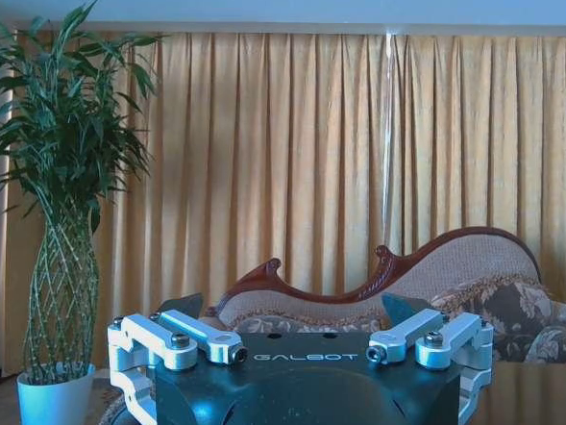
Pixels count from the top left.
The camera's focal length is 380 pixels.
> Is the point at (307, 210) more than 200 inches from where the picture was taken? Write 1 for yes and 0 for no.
0
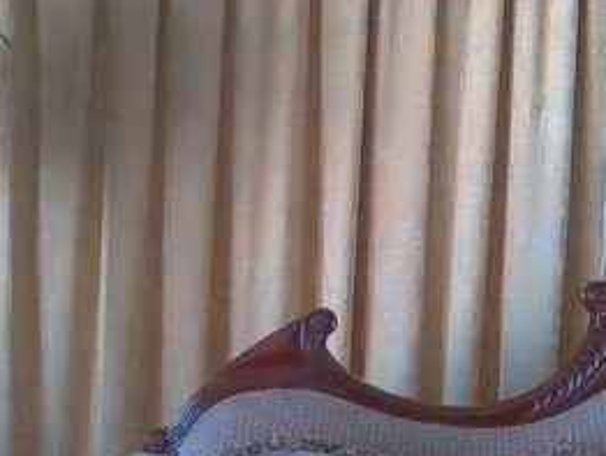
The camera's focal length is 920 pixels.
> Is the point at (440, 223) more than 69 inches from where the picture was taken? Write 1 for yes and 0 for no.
1
